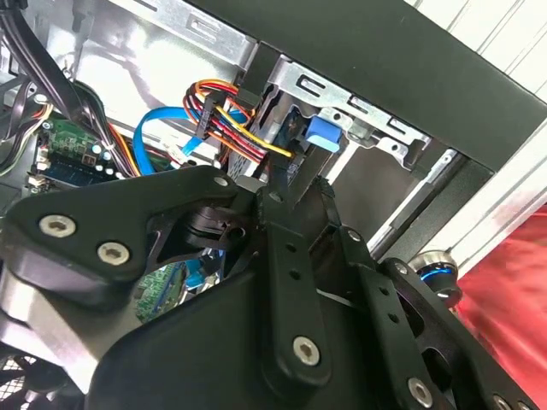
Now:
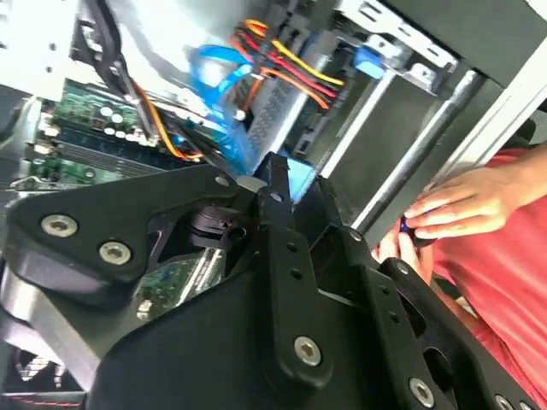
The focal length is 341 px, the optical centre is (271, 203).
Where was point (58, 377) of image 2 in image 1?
[28, 403]
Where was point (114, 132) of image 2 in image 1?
[103, 169]
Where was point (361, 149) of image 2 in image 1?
[348, 210]
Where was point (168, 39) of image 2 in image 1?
[162, 82]
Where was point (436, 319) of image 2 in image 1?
on the gripper
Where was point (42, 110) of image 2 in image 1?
[37, 145]
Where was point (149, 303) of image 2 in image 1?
hidden
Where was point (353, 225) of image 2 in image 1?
hidden
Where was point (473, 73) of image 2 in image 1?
[452, 152]
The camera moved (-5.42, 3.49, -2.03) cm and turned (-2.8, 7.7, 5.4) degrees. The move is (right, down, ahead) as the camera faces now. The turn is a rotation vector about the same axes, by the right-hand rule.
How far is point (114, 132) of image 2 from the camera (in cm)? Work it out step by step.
In image 1: (103, 169)
Lens distortion: small
Without the rotation = (103, 169) rotated by (2.8, -7.7, -5.4) degrees = (37, 168)
Parallax in x = 37 - 114 = -77 px
Pixels from centre = 37 - 271 = -234 px
Depth = (focal length · move right - pixels from centre · move ahead) / parallax = (341 · (-5.42) - (-234) · (-2.03)) / (-77) = (-1848.22 - 475.02) / (-77) = -2323.24 / (-77) = 30.2 cm
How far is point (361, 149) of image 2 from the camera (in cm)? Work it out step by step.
In image 1: (348, 210)
Lens distortion: small
Without the rotation = (348, 210) rotated by (2.8, -7.7, -5.4) degrees = (301, 188)
Parallax in x = 301 - 361 = -60 px
Pixels from centre = 301 - 271 = 30 px
Depth = (focal length · move right - pixels from centre · move ahead) / parallax = (341 · (-5.42) - 30 · (-2.03)) / (-60) = (-1848.22 - (-60.9)) / (-60) = -1787.32 / (-60) = 29.8 cm
